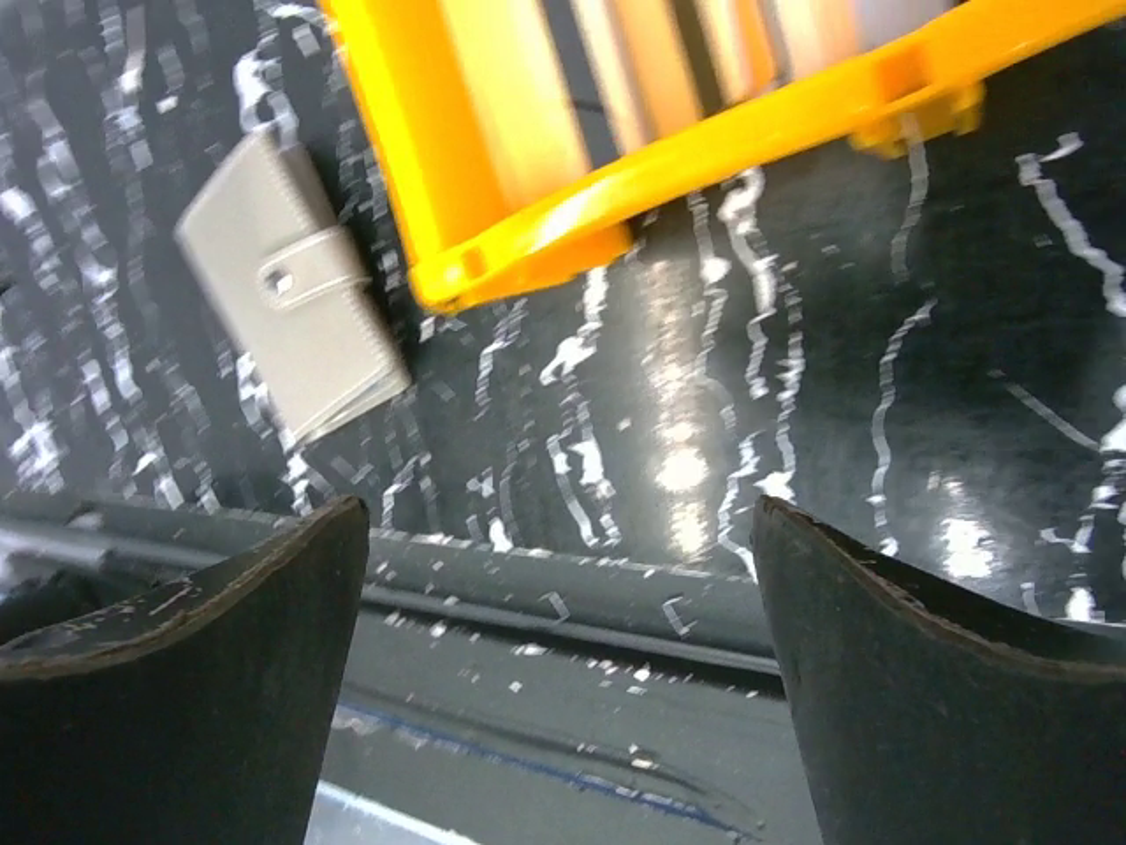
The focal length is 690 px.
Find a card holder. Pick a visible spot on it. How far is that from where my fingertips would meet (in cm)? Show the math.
Where the fingertips would meet: at (561, 520), depth ~ 14.9 cm
Card holder: at (284, 277), depth ~ 26.1 cm
Ahead = object depth - fingertip depth = 26.1 - 14.9 = 11.2 cm
Right of the fingertips ~ -10.7 cm
Down from the fingertips ~ -7.7 cm
Distance = sqrt(ahead**2 + right**2 + down**2) = sqrt(11.2**2 + (-10.7)**2 + (-7.7)**2) = 17.3 cm
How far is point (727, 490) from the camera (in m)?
0.222
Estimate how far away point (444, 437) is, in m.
0.274
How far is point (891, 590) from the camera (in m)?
0.093
